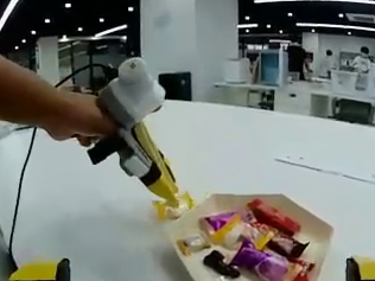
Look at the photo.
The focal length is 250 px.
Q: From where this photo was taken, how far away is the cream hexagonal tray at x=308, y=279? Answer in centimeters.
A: approx. 22.2 cm
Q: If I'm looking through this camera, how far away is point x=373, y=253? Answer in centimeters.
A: approx. 25.1 cm
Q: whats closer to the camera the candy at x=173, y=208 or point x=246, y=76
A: the candy at x=173, y=208
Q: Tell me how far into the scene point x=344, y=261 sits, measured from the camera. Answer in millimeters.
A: approx. 252 mm
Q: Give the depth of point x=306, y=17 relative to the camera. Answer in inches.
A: approx. 196.3 in
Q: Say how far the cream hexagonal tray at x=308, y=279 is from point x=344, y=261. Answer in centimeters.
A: approx. 7.7 cm
